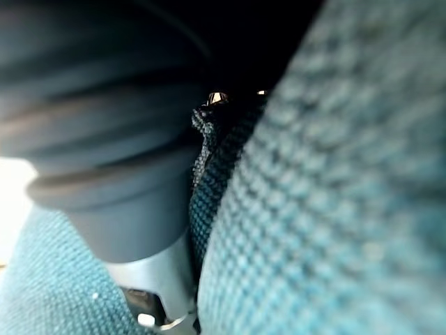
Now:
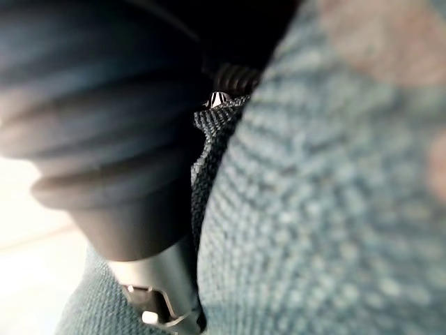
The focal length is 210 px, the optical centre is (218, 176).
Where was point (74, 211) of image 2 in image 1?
on the gripper
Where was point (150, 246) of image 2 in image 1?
on the gripper
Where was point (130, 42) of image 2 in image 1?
on the gripper
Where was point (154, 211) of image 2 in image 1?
on the gripper
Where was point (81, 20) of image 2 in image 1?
on the gripper
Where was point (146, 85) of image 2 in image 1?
on the gripper
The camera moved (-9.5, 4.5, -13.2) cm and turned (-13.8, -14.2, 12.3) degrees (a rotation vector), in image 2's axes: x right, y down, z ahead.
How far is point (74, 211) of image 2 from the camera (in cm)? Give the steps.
Match in image 1: it moves with the camera, so can't triangulate
Depth by eye ~ 6.0 cm
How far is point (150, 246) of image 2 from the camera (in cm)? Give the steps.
Match in image 1: it moves with the camera, so can't triangulate
Depth by eye ~ 6.9 cm
